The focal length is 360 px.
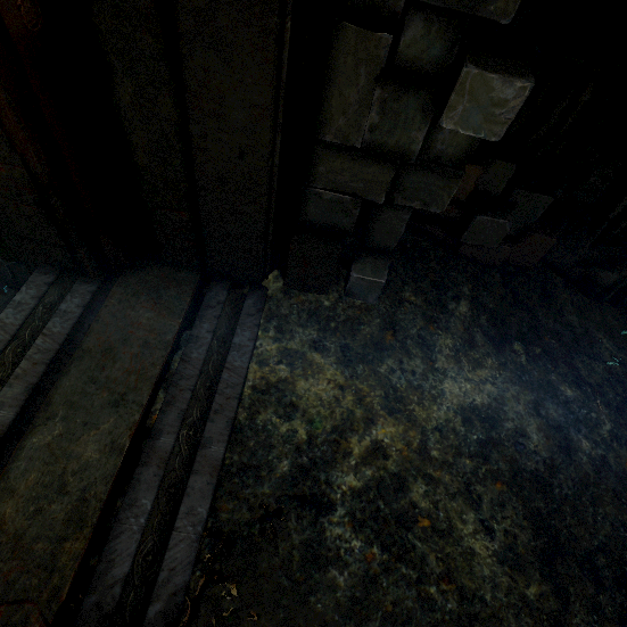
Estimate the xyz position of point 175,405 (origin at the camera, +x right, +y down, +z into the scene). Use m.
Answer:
(-0.93, 0.62, 2.53)

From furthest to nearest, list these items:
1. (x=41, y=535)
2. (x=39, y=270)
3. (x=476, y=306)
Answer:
1. (x=476, y=306)
2. (x=39, y=270)
3. (x=41, y=535)

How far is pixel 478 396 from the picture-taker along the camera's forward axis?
9.92 ft

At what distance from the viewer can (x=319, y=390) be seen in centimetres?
284

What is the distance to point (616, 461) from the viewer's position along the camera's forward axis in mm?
2909

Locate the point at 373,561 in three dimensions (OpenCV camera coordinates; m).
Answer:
(0.37, 1.51, 2.23)

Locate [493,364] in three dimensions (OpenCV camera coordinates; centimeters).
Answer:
(165, 47, 326)

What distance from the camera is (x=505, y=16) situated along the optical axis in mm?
1610

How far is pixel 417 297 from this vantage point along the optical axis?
10.9ft

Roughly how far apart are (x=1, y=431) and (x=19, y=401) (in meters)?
0.19

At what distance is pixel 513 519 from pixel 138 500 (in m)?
2.45

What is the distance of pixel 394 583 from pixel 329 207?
2.48 metres

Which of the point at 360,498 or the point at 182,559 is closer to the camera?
the point at 182,559

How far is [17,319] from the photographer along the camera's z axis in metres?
2.70

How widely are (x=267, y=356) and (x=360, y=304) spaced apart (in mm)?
913

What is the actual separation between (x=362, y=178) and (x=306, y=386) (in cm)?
159

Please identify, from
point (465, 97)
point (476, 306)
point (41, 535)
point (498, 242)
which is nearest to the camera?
point (465, 97)

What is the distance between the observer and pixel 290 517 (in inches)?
90.6

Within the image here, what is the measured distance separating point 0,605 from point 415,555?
2.21 m

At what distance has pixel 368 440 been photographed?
2643 mm

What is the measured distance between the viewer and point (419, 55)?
1.84 metres

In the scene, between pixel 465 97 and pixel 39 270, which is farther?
pixel 39 270

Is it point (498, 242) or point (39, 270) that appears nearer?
point (39, 270)
